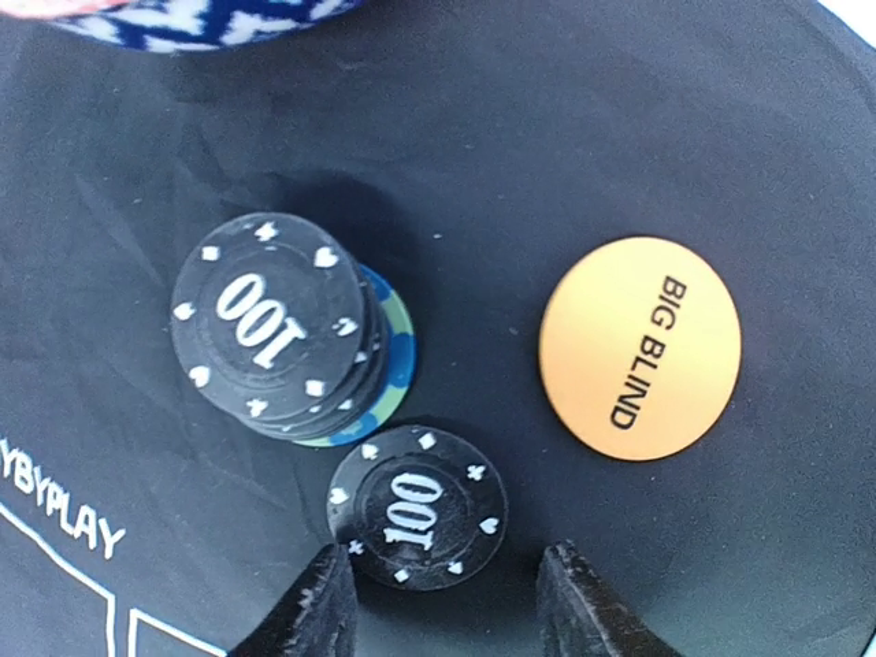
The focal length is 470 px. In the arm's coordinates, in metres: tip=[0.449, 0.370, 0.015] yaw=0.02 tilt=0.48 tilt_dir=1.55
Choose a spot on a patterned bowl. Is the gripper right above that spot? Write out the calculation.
Patterned bowl: pixel (156, 26)
Spot straight below the gripper: (446, 564)
Offset right in the picture: about -0.043 m
Offset up in the picture: about 0.098 m
Picture right, in the arm's axes = (cos(yaw), sin(yaw)) = (cos(0.02), sin(0.02)) = (1.000, 0.020)
Picture up, in the arm's axes = (-sin(yaw), cos(yaw)) = (-0.020, 1.000)
Move = offset right * picture right + offset up * picture up = -0.043 * (1.000, 0.020) + 0.098 * (-0.020, 1.000) = (-0.045, 0.097) m
New position = tip + move = (0.449, 0.370) + (-0.045, 0.097) = (0.404, 0.467) m
Length of the move = sqrt((-0.045)^2 + 0.097^2) = 0.107 m
Lined up (within 0.02 m)? 0.107 >= 0.02, so no
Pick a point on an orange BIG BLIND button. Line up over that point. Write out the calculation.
Orange BIG BLIND button: pixel (639, 349)
Spot straight below the gripper: (446, 564)
Offset right in the picture: about 0.042 m
Offset up in the picture: about 0.046 m
Picture right, in the arm's axes = (cos(yaw), sin(yaw)) = (cos(0.02), sin(0.02)) = (1.000, 0.020)
Picture up, in the arm's axes = (-sin(yaw), cos(yaw)) = (-0.020, 1.000)
Move = offset right * picture right + offset up * picture up = 0.042 * (1.000, 0.020) + 0.046 * (-0.020, 1.000) = (0.041, 0.047) m
New position = tip + move = (0.449, 0.370) + (0.041, 0.047) = (0.490, 0.417) m
Length of the move = sqrt(0.041^2 + 0.047^2) = 0.062 m
Lined up before the move (within 0.02 m)? 0.062 >= 0.02, so no
